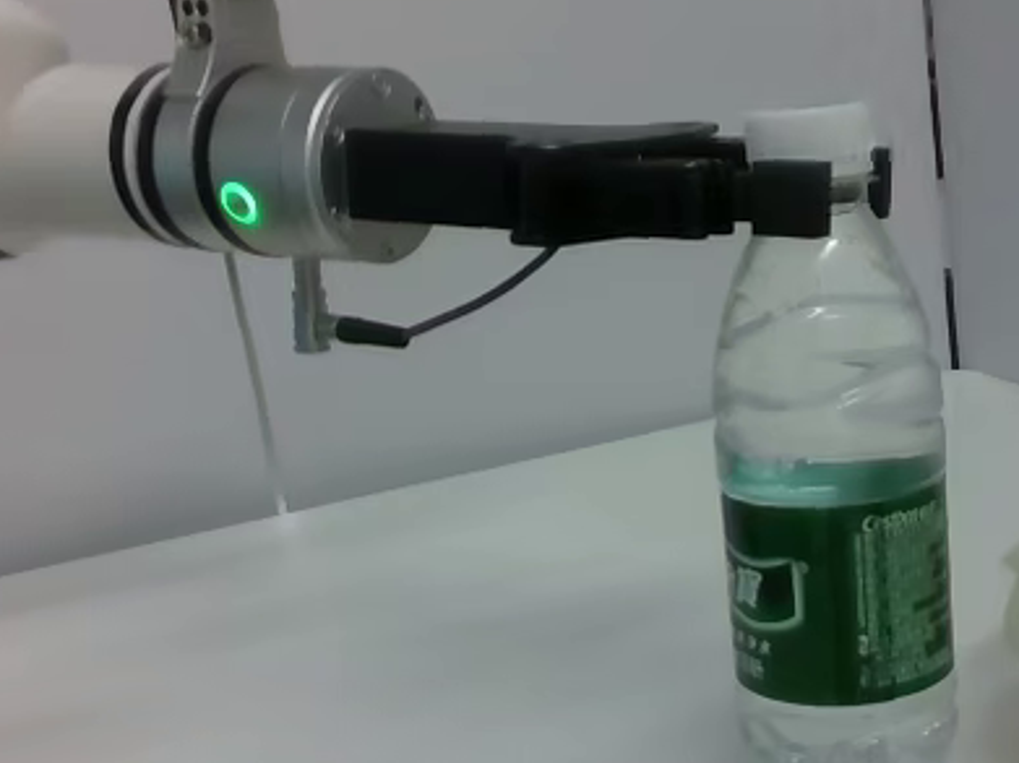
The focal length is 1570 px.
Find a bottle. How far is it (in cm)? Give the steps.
Pixel: (832, 389)
Edge pixels: (721, 461), (944, 449)
Apparent span = √((944 − 721)² + (461 − 449)²) = 223 px
True span ≈ 5.8 cm
Distance = focal length × true span ÷ apparent span = 1570 × 5.8 ÷ 223 = 40.8 cm
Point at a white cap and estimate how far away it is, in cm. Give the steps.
Pixel: (824, 134)
Edge pixels: (749, 150), (876, 138)
Apparent span = √((876 − 749)² + (150 − 138)²) = 128 px
True span ≈ 3.2 cm
Distance = focal length × true span ÷ apparent span = 1570 × 3.2 ÷ 128 = 39.2 cm
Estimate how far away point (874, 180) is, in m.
0.404
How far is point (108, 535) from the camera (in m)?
0.833
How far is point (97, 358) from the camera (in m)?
0.811
